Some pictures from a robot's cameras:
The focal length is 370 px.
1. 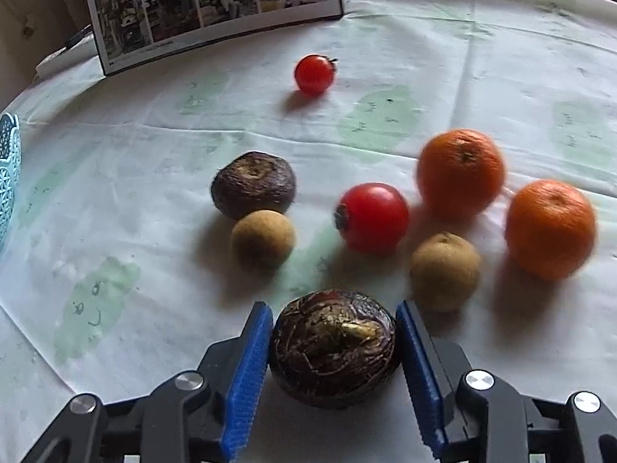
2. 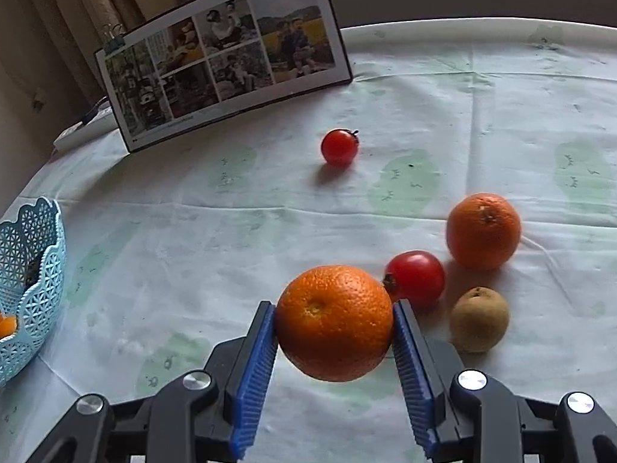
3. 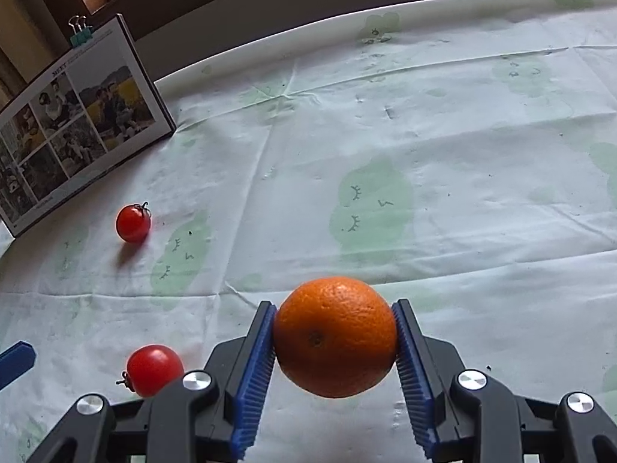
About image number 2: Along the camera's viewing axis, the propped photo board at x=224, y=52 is 362 mm out.
